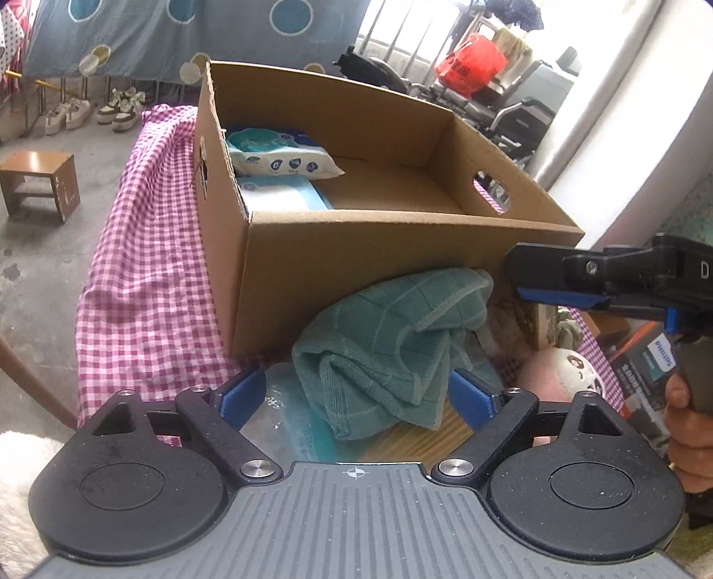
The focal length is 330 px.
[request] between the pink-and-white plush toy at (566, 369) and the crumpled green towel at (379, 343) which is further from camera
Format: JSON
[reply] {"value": "pink-and-white plush toy"}
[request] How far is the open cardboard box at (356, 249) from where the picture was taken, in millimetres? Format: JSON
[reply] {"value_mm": 162}
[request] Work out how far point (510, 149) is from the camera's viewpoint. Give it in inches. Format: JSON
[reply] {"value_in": 45.2}
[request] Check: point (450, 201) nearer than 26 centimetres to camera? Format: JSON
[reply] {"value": false}
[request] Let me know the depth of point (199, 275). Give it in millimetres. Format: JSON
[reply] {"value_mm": 228}
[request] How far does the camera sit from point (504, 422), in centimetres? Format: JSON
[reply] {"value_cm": 7.2}
